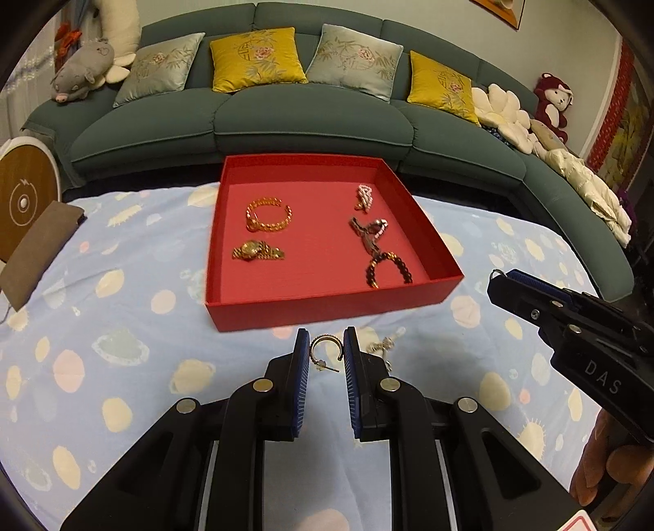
measured depth of the pale blue cloth at pixel (x=123, y=327):
19 cm
depth difference (the spot at (x=410, y=161) farther than the red tray at pixel (x=319, y=315)):
66 cm
depth at the spot at (x=457, y=308):
27 cm
the spot at (x=273, y=408) z-depth:
7 cm
distance between the pale blue cloth at pixel (x=123, y=327) and the red tray at pixel (x=319, y=315):
20 cm
depth at the spot at (x=455, y=194):
121 cm
the spot at (x=380, y=114) z distance from camera:
78 cm
